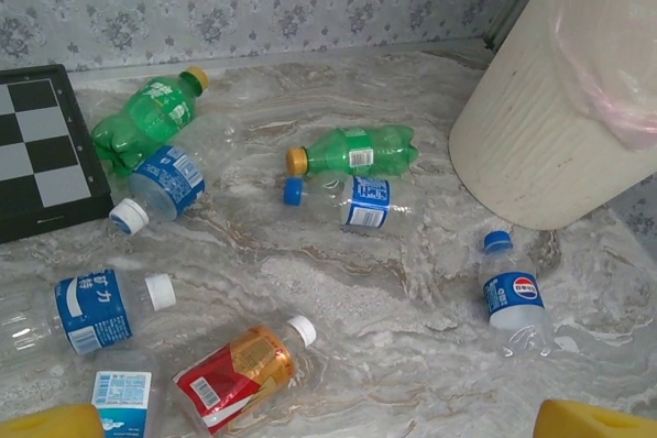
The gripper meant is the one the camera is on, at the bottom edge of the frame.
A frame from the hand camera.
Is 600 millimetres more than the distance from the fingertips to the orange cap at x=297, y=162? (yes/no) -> yes
